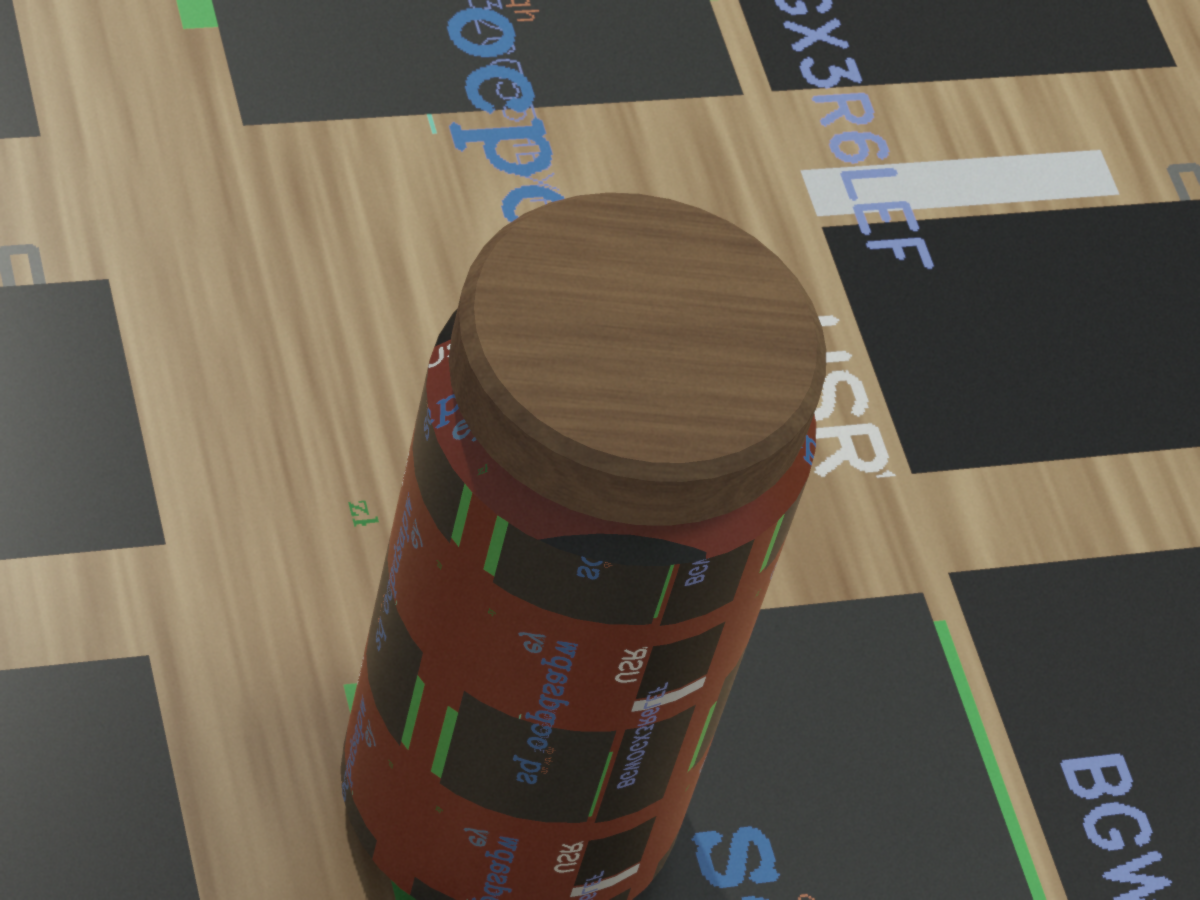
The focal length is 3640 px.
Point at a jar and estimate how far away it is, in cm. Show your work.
Position in the image: (579, 549)
Endpoints: (394, 516), (763, 598)
Size in the image = sqrt((763 - 394)^2 + (598 - 516)^2) = 378 px
True size: about 6.1 cm
Distance = focal length * true size / size in the image = 3640 * 6.1 / 378 = 58.7 cm
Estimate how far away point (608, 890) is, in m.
0.636
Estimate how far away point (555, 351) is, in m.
0.551
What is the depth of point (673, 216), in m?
0.573
